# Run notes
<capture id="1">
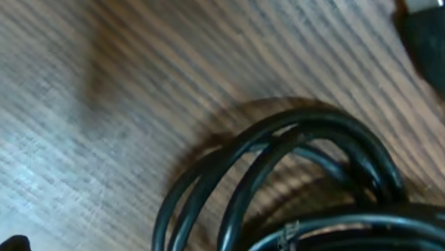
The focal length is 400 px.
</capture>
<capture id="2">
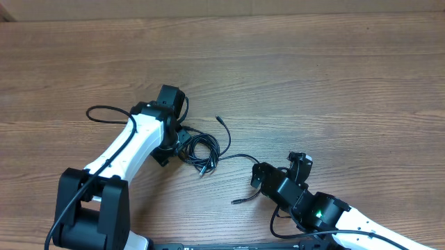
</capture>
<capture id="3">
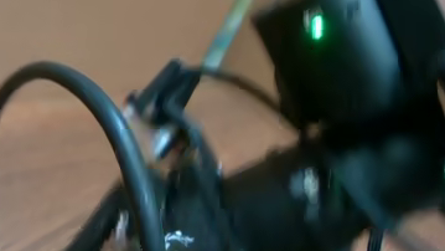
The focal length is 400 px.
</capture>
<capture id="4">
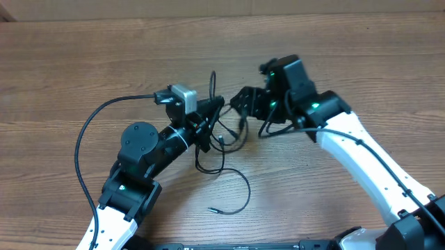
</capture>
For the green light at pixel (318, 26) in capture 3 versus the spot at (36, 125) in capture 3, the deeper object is the spot at (36, 125) in capture 3.
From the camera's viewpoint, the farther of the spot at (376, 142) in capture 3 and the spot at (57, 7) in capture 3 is the spot at (57, 7) in capture 3.
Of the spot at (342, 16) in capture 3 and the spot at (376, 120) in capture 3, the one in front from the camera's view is the spot at (342, 16) in capture 3.
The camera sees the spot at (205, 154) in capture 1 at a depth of 13 cm.
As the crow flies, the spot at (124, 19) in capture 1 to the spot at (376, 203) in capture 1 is 10 cm.
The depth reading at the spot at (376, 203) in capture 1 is 14 cm.
